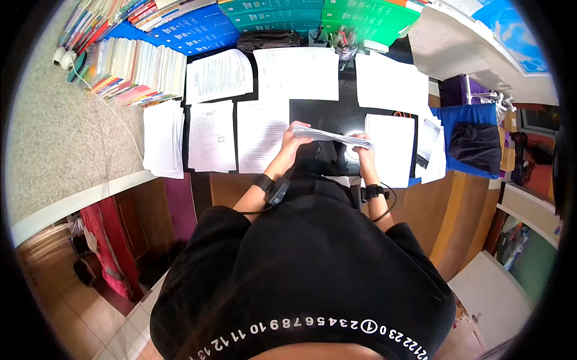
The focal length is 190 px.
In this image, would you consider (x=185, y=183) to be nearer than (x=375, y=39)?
No

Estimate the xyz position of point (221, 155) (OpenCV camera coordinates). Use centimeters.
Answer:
(-27.1, -7.8, 74.3)

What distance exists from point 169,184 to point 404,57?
6.757 feet

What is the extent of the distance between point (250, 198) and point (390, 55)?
783 millimetres

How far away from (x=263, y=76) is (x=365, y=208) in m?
0.60

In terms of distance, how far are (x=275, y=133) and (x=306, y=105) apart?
16.4cm

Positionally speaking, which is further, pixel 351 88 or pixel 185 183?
pixel 185 183

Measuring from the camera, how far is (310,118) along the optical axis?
2.235ft

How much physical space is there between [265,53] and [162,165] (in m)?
0.67

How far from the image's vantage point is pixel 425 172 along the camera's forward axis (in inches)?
35.44

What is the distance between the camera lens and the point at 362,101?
2.113 feet

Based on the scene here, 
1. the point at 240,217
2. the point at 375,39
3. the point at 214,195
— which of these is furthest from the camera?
the point at 214,195

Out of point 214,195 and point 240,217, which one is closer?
point 240,217

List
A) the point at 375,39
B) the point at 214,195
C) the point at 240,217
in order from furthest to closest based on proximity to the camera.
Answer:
the point at 214,195, the point at 375,39, the point at 240,217

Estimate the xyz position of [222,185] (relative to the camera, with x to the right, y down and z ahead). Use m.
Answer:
(-0.535, 0.093, 1.490)

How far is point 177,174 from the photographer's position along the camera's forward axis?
2.467 ft

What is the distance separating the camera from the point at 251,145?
724 mm

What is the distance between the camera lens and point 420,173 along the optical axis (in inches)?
36.02

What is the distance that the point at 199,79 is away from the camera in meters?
0.67

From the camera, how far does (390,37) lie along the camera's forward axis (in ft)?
1.57

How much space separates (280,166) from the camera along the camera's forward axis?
0.47m

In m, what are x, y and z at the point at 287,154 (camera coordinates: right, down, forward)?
(0.004, -0.048, 0.465)

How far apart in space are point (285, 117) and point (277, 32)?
0.34m
